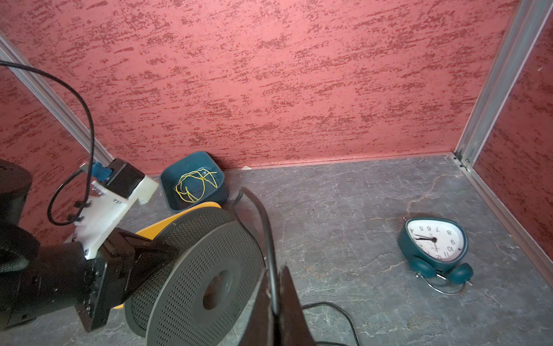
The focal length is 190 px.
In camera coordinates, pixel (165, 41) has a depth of 46.7 centimetres.
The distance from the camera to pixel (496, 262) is 32.1 centimetres.
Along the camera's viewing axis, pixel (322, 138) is 57.1 centimetres out.
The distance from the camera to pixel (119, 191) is 20.6 centimetres.
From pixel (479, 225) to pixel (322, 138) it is 36.8 centimetres.
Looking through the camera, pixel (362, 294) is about 33.2 centimetres away.
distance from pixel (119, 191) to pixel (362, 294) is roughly 38.4 centimetres
